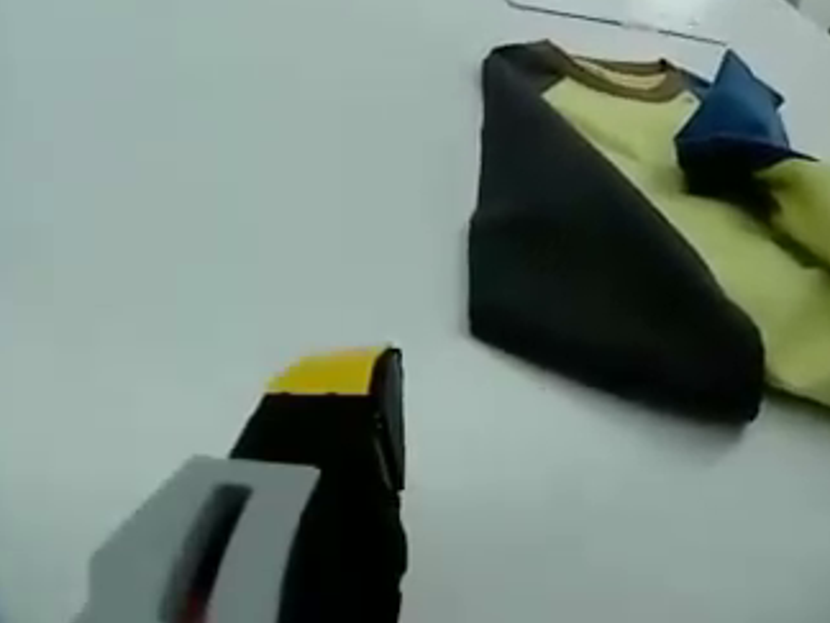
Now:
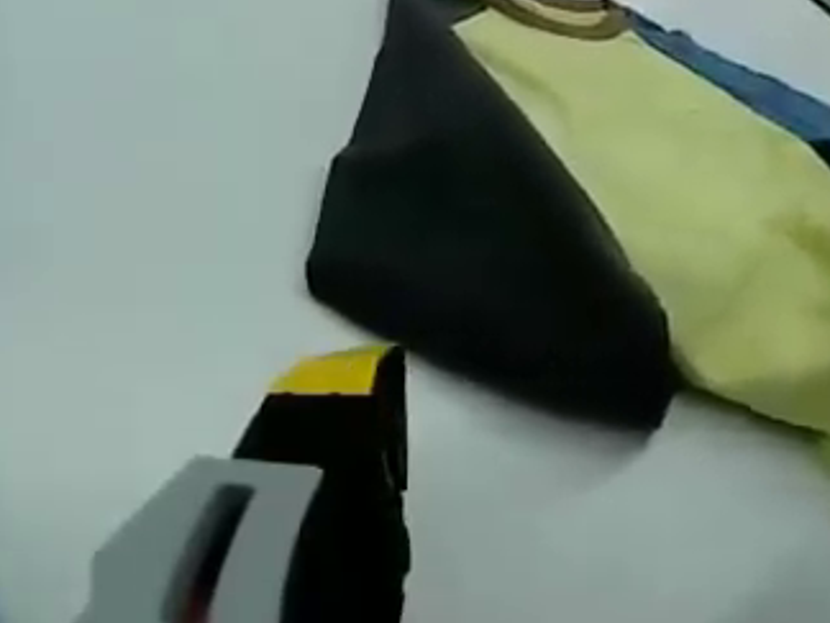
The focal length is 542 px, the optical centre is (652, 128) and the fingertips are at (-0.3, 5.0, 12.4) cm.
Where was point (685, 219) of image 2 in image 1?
[759, 249]
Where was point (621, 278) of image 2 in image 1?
[721, 302]
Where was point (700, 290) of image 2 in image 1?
[778, 309]
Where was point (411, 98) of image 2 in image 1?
[523, 165]
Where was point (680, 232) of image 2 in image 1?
[757, 261]
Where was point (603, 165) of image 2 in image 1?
[687, 209]
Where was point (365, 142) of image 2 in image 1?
[490, 206]
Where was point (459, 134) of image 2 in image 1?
[568, 192]
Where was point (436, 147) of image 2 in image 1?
[550, 204]
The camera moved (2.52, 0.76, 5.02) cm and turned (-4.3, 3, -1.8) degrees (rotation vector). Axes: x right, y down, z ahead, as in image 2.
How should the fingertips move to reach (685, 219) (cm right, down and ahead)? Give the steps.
Same point in image 1: (759, 249)
Lens distortion: too large to triangulate
Depth ≈ 26.4 cm
Right of the camera = (x - centre x) · depth / focal length = (685 - 652) · 26.4 / 542 = 1.6 cm
Down from the camera = (y - centre y) · depth / focal length = (219 - 128) · 26.4 / 542 = 4.4 cm
Offset = (right, down, depth) - fingertips = (1.6, 4.4, 26.4) - (-0.3, 5.0, 12.4) = (1.9, -0.6, 14.0) cm
Between the fingers? no
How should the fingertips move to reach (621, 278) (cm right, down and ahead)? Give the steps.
Same point in image 1: (721, 302)
Lens distortion: small
Without the rotation = (721, 302) rotated by (4.3, -3, 1.8) degrees = (686, 259)
Disparity in x = 686 - 621 = 65 px
Pixels from centre = 686 - 652 = 34 px
Depth = (focal length · move right - pixels from centre · move ahead) / disparity = (542 · 2.52 - 34 · 5.02) / 65 = (1365.84 - 170.68) / 65 = 1195.16 / 65 = 18.4 cm
Right of the camera = (x - centre x) · depth / focal length = (621 - 652) · 18.4 / 542 = -1.1 cm
Down from the camera = (y - centre y) · depth / focal length = (278 - 128) · 18.4 / 542 = 5.1 cm
Offset = (right, down, depth) - fingertips = (-1.1, 5.1, 18.4) - (-0.3, 5.0, 12.4) = (-0.8, 0.1, 6.0) cm
Between the fingers? no
